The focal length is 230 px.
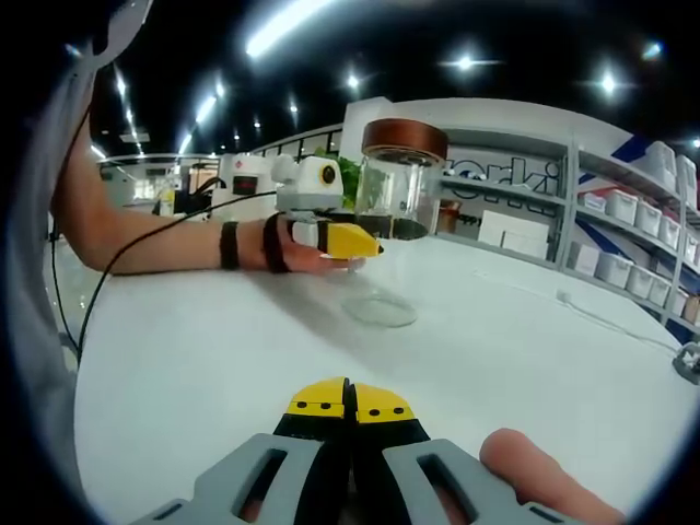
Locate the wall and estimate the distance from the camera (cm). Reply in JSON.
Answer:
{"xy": [503, 117], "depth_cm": 186.2}

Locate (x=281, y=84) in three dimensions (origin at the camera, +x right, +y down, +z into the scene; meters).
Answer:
(-1.198, -2.847, 2.596)

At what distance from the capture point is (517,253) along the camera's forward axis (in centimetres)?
163.7

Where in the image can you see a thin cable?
[613, 325]

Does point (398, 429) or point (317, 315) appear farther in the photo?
point (317, 315)

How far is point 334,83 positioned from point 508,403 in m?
3.830

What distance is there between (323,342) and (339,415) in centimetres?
9.0

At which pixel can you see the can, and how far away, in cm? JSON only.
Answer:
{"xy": [397, 197], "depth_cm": 17.2}

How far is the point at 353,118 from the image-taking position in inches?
122.56

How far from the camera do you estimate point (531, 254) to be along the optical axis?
160.6 cm

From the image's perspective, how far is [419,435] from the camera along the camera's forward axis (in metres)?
0.060

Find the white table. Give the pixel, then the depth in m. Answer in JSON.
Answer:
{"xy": [219, 350], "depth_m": 0.126}

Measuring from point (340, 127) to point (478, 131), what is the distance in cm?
319.2

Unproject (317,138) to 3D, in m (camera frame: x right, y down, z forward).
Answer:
(-0.919, -2.896, 4.513)

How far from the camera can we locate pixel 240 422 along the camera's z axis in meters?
0.079

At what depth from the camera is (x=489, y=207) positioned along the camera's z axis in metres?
2.210

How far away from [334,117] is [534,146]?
370.7cm

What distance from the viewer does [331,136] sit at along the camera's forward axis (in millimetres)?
4263

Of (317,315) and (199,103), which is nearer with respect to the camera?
(317,315)

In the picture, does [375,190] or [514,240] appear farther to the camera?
[514,240]

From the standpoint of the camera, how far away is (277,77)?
2.356 m
